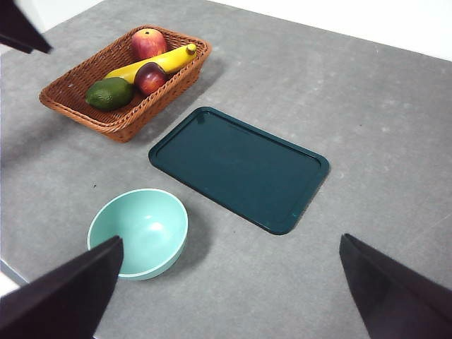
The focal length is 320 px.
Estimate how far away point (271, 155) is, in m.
0.526
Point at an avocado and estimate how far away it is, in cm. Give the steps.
Location: (109, 92)
Opposite edges: (109, 78), (109, 111)
Span in pixels = 111 − 78 = 33 px
True span ≈ 5.9 cm
Depth = focal length × true span / span in pixels = 320 × 5.9 / 33 = 57.2 cm
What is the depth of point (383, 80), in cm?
64.5
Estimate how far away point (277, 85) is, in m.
0.647
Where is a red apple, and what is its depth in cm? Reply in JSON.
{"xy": [147, 42], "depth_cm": 65.6}
